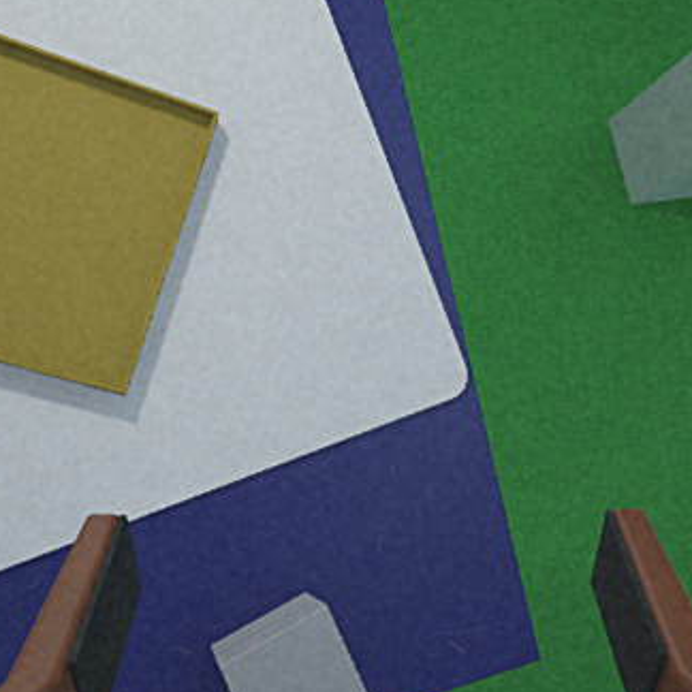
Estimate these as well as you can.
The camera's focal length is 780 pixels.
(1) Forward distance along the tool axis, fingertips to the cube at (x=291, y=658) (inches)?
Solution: Close to 5.6 inches.
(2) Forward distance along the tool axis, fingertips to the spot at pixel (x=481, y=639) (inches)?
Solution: Close to 7.7 inches.
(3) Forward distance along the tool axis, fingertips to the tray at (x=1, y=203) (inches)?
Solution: Close to 12.2 inches.
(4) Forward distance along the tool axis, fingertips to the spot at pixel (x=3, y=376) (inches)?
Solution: Close to 9.8 inches.
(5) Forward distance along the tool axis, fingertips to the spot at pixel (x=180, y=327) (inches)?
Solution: Close to 11.2 inches.
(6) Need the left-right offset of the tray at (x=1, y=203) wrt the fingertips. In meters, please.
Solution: 0.196 meters left, approximately.
